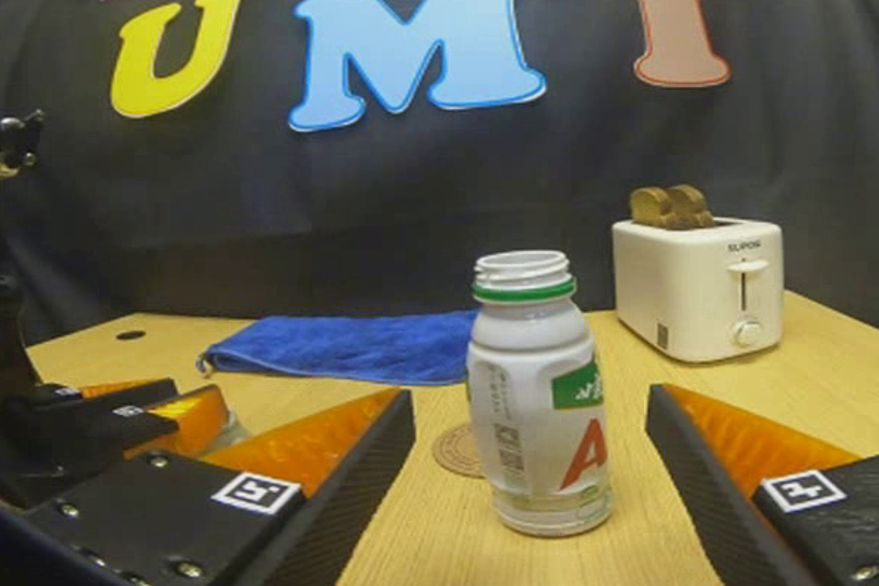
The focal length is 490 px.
**the bottle broader than 3 cm
A) Yes
B) No**
A) Yes

**Which is closer to where the photo was taken from, the white toaster or the bottle?
A) the bottle
B) the white toaster**
A) the bottle

